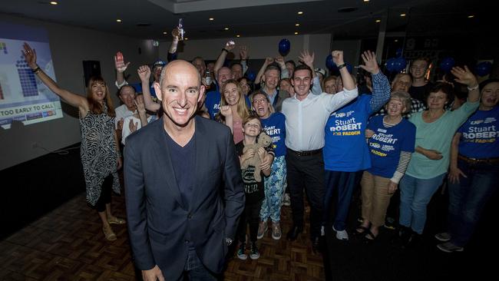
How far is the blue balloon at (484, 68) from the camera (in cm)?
459.0
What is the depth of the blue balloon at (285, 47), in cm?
510.9
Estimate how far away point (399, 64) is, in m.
4.285
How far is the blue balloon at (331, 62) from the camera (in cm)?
464.1
